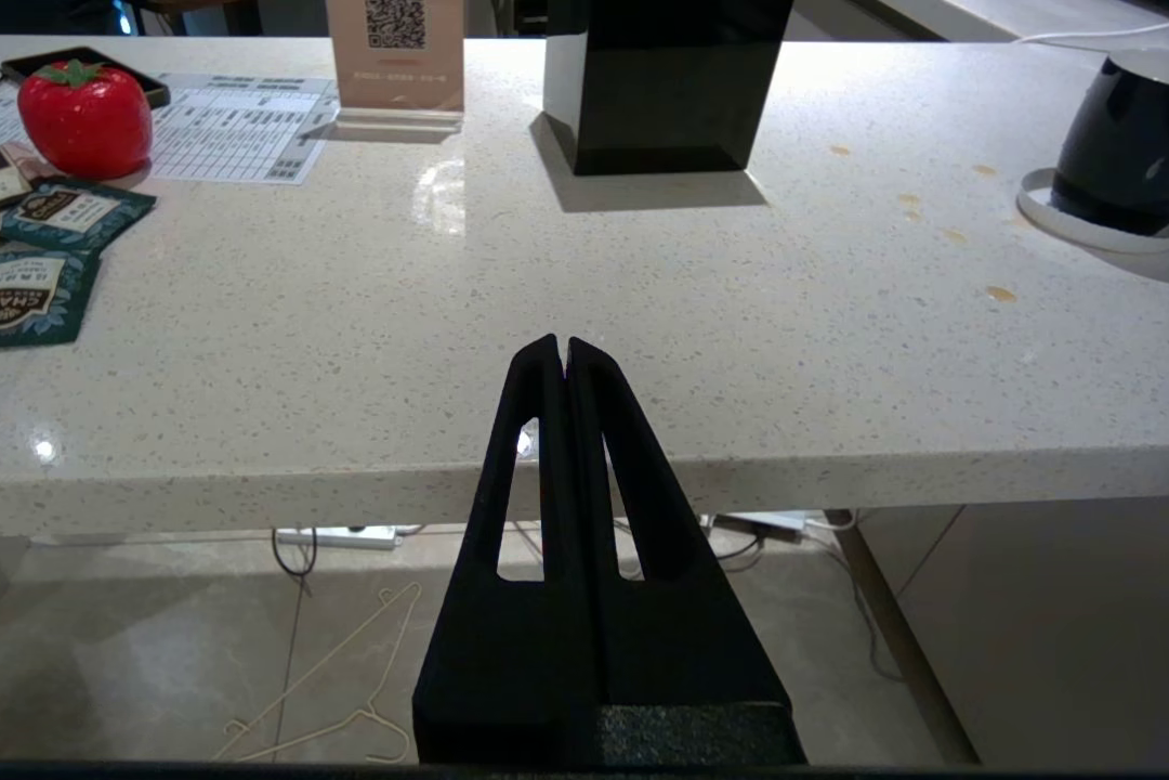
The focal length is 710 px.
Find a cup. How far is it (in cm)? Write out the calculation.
Location: (1124, 152)
Endpoints: (1122, 51), (1122, 231)
Apparent span = 231 - 51 = 180 px
Actual span ≈ 11.0 cm
Depth = focal length * actual span / apparent span = 710 * 11.0 / 180 = 43.4 cm
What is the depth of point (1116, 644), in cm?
79.1
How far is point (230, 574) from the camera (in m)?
1.275
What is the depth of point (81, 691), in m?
1.118
